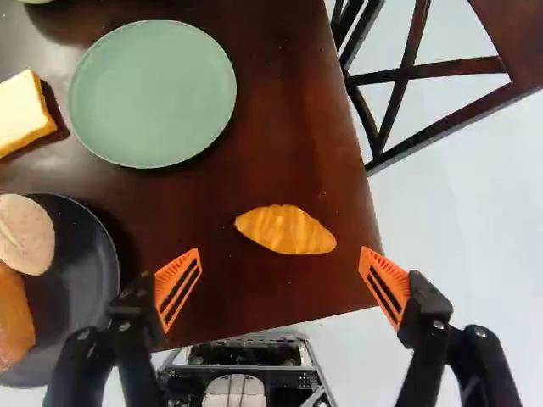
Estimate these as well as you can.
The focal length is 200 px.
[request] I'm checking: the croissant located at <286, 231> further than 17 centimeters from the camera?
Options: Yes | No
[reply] Yes
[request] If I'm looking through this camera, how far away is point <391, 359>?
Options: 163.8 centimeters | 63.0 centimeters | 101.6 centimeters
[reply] 101.6 centimeters
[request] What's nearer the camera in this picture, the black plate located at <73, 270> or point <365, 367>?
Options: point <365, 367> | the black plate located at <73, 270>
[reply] the black plate located at <73, 270>
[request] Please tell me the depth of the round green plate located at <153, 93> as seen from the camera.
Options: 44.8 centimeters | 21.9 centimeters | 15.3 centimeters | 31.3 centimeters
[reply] 31.3 centimeters
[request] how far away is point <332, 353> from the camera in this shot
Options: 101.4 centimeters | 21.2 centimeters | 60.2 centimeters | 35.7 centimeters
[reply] 101.4 centimeters
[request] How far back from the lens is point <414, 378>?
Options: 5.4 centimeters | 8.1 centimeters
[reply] 8.1 centimeters
